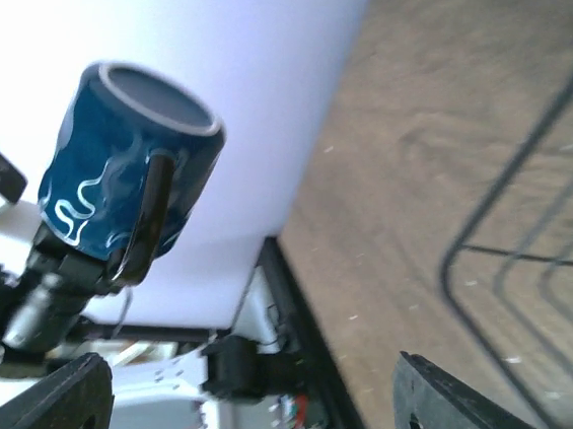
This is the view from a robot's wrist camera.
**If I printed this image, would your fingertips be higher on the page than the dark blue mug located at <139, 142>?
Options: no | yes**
no

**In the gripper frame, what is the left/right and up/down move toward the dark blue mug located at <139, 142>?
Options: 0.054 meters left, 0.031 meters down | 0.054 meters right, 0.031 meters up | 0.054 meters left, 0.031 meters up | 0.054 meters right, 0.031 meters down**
0.054 meters left, 0.031 meters up

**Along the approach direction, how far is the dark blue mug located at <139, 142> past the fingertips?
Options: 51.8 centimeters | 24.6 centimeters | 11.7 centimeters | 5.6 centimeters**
11.7 centimeters

